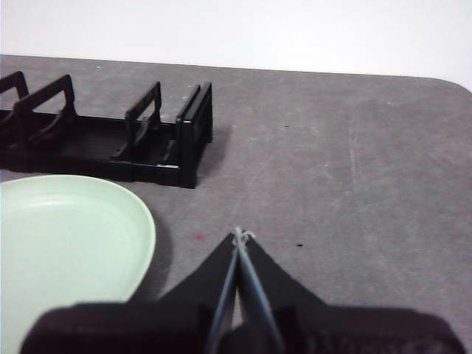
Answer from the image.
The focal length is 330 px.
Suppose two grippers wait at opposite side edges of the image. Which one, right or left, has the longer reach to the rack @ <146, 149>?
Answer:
Right.
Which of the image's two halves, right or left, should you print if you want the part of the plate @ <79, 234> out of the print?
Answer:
Right.
